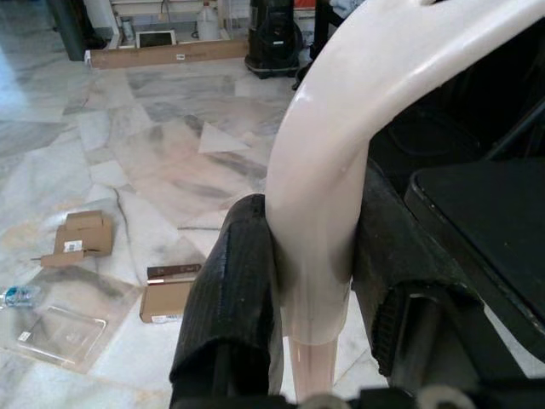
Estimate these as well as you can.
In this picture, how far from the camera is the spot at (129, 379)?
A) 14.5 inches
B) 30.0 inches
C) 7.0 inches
B)
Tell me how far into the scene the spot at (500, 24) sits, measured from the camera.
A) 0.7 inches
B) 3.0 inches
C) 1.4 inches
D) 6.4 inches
B)
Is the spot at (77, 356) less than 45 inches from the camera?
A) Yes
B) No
A)
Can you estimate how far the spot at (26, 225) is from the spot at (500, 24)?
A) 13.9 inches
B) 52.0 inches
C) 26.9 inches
B)
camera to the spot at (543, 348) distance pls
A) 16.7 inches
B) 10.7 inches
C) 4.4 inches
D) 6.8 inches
A)
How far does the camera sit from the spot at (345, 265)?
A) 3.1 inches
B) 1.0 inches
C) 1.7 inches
A)
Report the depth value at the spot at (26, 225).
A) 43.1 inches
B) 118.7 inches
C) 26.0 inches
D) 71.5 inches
A)
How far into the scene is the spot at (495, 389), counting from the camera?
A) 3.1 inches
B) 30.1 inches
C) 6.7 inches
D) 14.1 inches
A)
